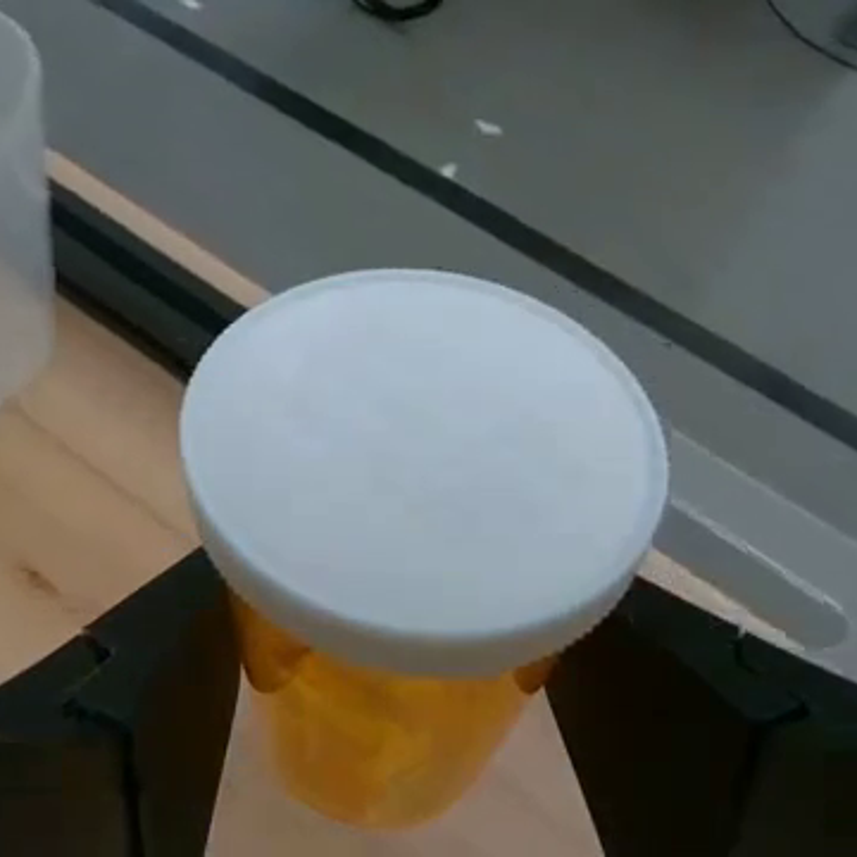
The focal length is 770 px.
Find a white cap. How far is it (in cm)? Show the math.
Location: (427, 455)
Opposite edges: (186, 472), (665, 472)
Size in the image = 665 - 186 = 479 px
Physical size: about 4.3 cm
Depth = focal length * physical size / size in the image = 770 * 4.3 / 479 = 6.9 cm
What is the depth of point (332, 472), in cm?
6.8
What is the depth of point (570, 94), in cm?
172.4
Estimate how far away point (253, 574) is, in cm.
6.3
